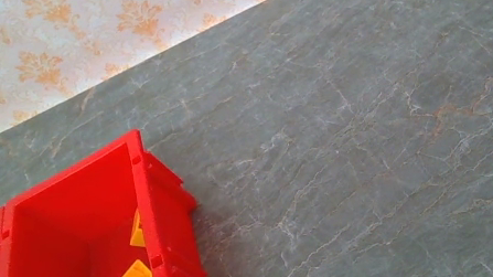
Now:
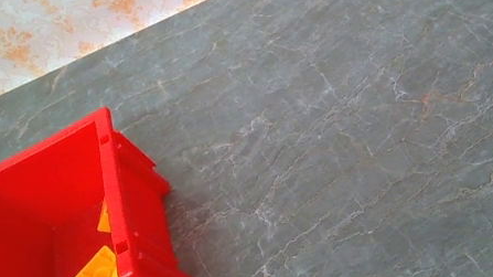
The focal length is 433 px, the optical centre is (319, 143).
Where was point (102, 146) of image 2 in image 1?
[134, 166]
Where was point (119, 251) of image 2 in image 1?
[154, 265]
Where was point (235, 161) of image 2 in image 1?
[257, 176]
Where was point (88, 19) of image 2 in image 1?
[114, 42]
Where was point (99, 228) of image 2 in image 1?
[132, 243]
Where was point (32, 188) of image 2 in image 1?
[69, 206]
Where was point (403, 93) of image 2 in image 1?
[416, 107]
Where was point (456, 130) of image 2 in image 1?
[469, 143]
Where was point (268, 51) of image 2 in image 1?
[286, 69]
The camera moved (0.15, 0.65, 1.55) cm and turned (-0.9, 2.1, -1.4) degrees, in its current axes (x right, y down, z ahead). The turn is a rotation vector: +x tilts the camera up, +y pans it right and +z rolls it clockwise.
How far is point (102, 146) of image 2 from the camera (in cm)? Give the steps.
Match in image 1: (134, 166)
Lens distortion: small
Corrected for the turn = (134, 166) rotated by (0.9, -2.1, 1.4) degrees = (115, 155)
Disparity in x = 115 - 102 = 13 px
Pixels from centre = 115 - 319 = -204 px
Depth = (focal length * move right - pixels from centre * move ahead) / disparity = (433 * 0.15 - (-204) * 1.55) / 13 = (64.95 - (-316.2)) / 13 = 381.15 / 13 = 29.3 cm
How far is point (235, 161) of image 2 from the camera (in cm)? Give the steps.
Match in image 1: (257, 176)
Lens distortion: small
Corrected for the turn = (257, 176) rotated by (0.9, -2.1, 1.4) degrees = (240, 168)
Disparity in y = 168 - 161 = 7 px, too small to triangulate
Depth by eye ~ 35.2 cm
